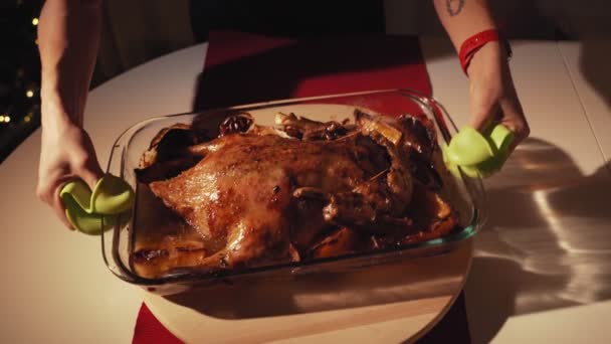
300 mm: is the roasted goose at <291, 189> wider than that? no
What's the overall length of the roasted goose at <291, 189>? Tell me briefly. About 304 mm.
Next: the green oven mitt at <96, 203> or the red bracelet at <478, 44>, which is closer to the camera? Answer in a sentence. The green oven mitt is closest.
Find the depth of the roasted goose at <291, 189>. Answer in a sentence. The roasted goose at <291, 189> sits about 736 mm away.
